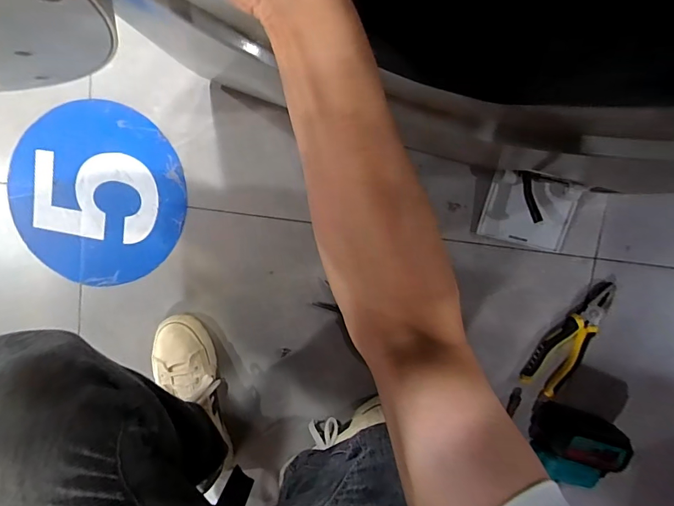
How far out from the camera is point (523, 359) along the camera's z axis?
0.628m

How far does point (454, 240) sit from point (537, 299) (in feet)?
0.497

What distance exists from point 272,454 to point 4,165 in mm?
671

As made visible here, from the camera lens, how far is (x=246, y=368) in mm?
684

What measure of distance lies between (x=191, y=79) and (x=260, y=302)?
0.374 m

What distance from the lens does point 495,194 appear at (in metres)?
0.636

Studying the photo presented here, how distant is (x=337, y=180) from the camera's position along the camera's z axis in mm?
248

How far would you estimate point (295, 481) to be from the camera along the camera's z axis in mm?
555

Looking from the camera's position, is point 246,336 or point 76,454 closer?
point 76,454

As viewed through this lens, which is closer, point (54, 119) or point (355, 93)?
point (355, 93)

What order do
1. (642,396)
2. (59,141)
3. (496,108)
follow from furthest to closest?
(59,141), (642,396), (496,108)

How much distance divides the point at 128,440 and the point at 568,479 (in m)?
0.535

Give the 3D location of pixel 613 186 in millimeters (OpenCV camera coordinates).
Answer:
(333, -81, 495)

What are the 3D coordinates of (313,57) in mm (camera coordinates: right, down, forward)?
(-12, -102, 215)

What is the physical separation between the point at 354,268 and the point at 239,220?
1.440ft

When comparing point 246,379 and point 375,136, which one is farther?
point 246,379

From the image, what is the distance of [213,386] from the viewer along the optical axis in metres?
0.664

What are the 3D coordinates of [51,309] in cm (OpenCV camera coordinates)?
(-49.2, 9.7, 70.8)

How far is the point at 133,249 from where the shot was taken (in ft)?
2.258

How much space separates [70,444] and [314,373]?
41.3 cm

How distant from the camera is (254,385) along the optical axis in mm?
684

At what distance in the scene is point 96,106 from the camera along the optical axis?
670 millimetres

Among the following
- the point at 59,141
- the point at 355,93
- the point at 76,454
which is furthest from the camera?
the point at 59,141
